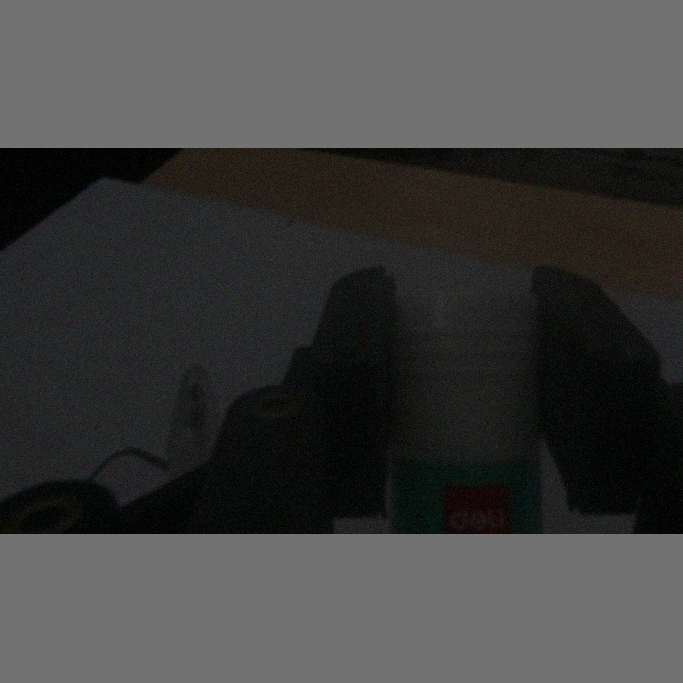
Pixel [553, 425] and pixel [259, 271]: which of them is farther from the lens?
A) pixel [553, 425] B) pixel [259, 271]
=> B
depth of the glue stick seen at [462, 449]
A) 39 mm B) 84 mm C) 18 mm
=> B
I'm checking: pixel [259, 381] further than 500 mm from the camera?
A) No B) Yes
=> A
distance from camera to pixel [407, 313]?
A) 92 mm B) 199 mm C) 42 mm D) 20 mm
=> A
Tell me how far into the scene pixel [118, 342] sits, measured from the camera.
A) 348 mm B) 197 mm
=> A
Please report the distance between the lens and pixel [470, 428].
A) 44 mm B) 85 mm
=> B
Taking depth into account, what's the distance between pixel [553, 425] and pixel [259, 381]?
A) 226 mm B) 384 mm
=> A
